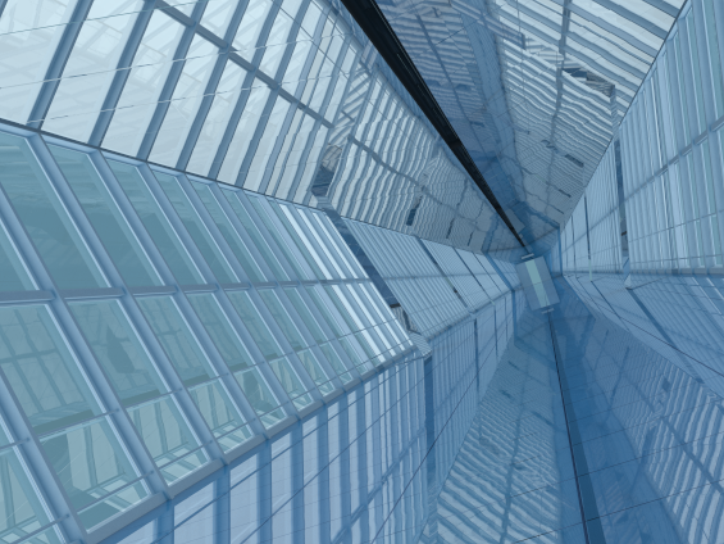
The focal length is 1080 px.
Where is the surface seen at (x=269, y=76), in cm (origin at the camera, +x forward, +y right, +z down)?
(1203, -103, -214)

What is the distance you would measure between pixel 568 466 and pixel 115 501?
2693cm

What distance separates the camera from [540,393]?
385 inches

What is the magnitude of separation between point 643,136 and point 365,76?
1358 cm

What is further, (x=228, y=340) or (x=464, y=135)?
(x=228, y=340)

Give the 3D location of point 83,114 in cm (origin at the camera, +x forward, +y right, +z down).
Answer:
(1300, -336, -185)

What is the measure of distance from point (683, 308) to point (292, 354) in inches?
295

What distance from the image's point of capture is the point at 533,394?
9856mm

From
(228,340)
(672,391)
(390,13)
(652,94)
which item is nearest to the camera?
(672,391)

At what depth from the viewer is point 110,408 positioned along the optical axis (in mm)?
11466

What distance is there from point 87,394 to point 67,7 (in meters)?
24.4

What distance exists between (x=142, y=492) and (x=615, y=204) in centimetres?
2069

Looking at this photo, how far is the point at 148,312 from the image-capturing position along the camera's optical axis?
30.9 meters

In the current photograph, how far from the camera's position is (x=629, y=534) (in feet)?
13.8

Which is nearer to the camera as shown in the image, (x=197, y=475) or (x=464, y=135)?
(x=197, y=475)

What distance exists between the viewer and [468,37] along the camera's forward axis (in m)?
12.8

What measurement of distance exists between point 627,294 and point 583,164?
21934mm

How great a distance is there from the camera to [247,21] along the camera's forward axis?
9.43 meters

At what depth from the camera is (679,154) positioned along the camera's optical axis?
874 inches

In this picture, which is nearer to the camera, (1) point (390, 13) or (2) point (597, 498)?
(2) point (597, 498)

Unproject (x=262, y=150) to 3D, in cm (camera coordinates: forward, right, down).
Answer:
(1808, -165, -197)

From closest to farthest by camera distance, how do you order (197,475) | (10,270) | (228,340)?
(197,475) < (228,340) < (10,270)

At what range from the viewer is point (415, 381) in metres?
17.1
